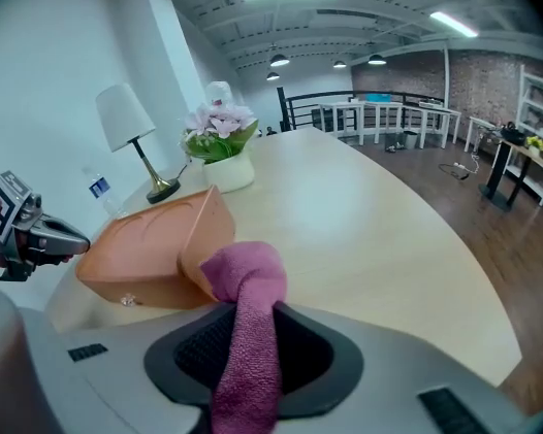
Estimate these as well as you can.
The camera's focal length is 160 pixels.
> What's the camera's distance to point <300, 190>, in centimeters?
30.8 centimetres
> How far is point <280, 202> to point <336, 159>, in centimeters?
23.0 centimetres
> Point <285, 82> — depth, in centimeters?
409.1 centimetres
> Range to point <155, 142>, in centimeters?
87.2 centimetres
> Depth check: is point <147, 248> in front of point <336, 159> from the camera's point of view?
yes
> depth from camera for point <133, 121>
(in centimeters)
29.7 centimetres
